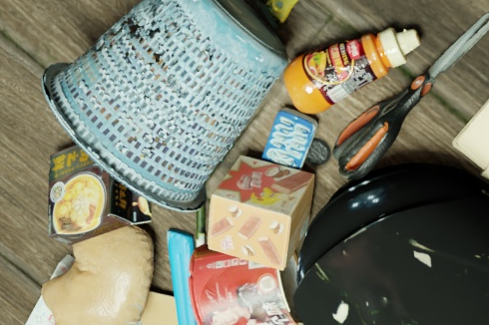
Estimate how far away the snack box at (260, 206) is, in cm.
104.7
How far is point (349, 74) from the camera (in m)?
0.95
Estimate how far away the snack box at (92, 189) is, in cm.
112.1
